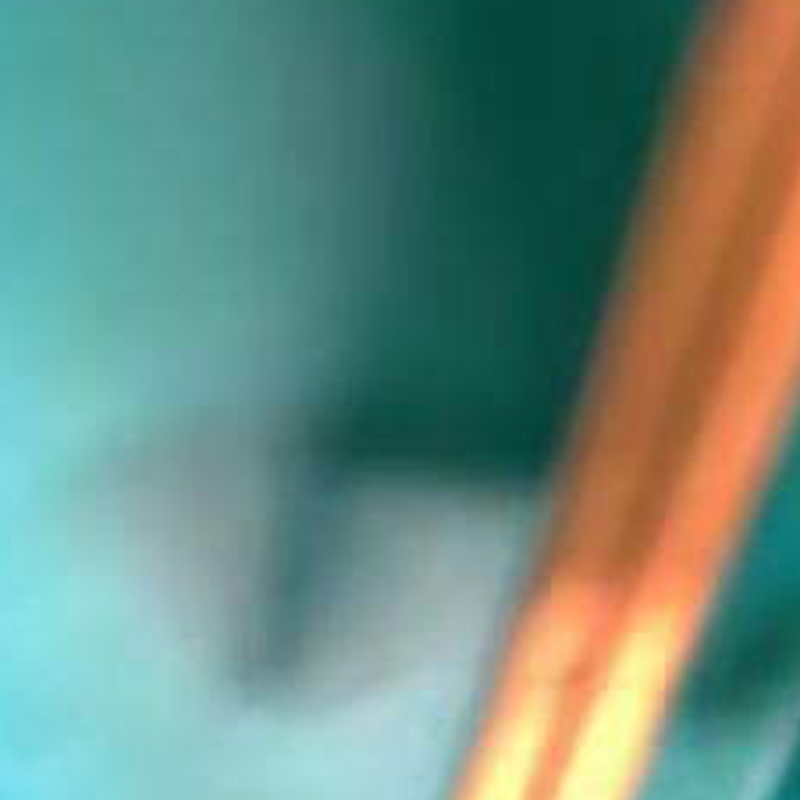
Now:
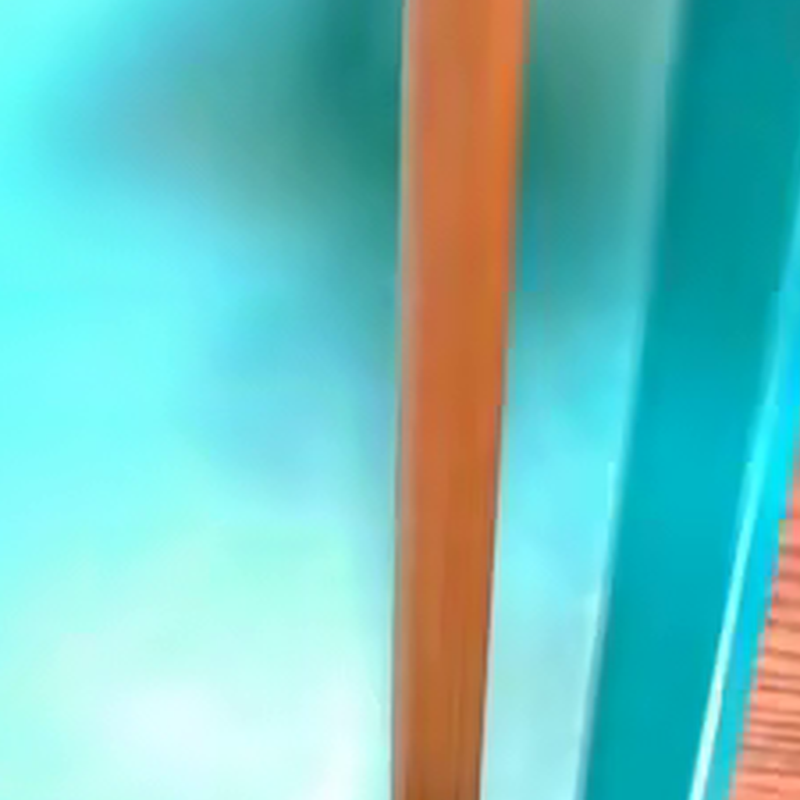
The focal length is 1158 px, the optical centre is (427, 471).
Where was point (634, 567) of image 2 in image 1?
out of view
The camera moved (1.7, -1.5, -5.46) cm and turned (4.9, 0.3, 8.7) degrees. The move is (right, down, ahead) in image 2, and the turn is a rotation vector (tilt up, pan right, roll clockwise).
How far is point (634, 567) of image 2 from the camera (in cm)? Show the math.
Same point in image 1: out of view, so can't triangulate
Depth ≈ 14.6 cm
